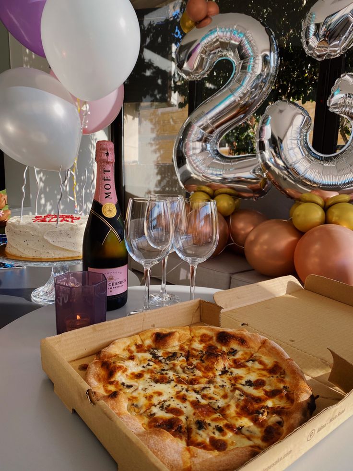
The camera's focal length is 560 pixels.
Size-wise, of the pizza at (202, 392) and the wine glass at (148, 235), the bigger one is the pizza.
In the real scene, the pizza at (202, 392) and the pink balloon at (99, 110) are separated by 1.48 meters, point to point.
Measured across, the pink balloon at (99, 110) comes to 0.29 meters.
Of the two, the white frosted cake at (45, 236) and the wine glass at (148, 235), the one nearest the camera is the wine glass.
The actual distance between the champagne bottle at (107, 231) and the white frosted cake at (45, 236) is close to 0.23 meters.
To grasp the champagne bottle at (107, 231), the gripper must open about 0.08 meters.
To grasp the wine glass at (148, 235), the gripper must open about 0.08 meters.
